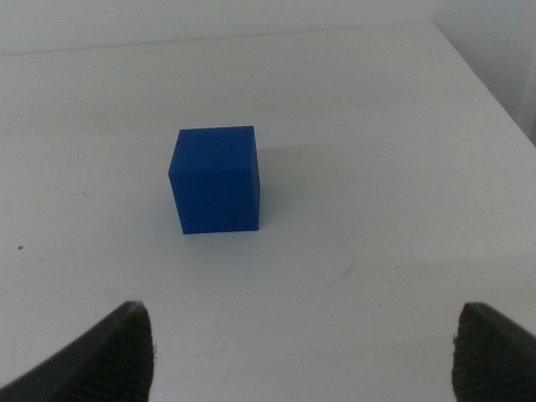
What's the straight-line gap from fingertip to the blue cube? Say it as you would aloud.
Twenty centimetres.
